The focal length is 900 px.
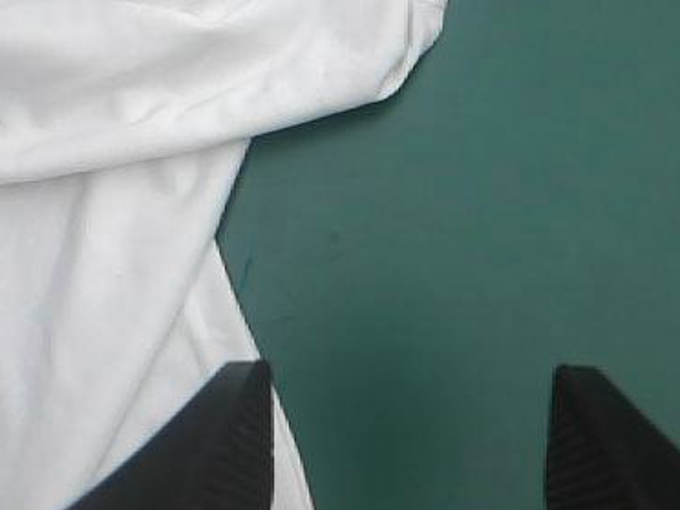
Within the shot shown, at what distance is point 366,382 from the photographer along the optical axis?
360 millimetres

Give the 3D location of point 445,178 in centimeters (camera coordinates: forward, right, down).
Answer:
(36.8, 4.3, -3.2)

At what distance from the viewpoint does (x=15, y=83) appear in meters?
0.369

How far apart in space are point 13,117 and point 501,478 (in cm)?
23.9

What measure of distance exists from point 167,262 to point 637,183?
193 millimetres

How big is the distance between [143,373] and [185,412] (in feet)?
0.855

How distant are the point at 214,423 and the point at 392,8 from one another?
29.3cm

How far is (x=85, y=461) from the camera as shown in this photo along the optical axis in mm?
348

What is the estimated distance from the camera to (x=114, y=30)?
0.366m

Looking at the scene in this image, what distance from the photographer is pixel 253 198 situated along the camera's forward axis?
36.9 centimetres

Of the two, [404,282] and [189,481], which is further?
[404,282]

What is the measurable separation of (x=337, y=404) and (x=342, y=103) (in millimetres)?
120

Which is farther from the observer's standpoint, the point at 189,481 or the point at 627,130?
the point at 627,130

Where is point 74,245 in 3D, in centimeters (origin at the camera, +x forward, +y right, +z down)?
(36.5, -10.4, -0.4)

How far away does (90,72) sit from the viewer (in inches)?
14.42

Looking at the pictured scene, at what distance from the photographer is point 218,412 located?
104 millimetres

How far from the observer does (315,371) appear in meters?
0.361

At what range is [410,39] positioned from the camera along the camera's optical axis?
0.370 meters

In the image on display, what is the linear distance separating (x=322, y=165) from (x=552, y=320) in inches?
4.43

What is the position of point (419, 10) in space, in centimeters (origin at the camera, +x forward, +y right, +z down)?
(37.4, 3.3, -10.3)

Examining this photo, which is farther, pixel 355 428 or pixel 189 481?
pixel 355 428
